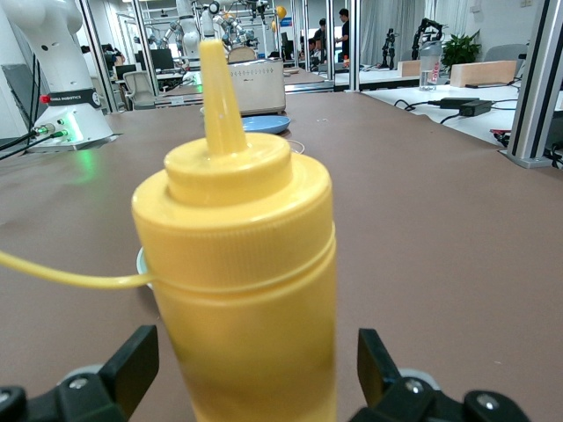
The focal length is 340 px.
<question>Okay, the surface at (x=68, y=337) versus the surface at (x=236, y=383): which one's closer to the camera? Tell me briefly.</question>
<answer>The surface at (x=236, y=383) is closest.</answer>
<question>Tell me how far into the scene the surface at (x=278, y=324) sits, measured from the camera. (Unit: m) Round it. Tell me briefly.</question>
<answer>Maybe 0.10 m.</answer>
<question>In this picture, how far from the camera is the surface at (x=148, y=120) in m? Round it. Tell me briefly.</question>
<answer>About 1.31 m from the camera.</answer>
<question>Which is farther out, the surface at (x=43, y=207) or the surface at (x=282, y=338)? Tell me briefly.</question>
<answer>The surface at (x=43, y=207), by depth.</answer>
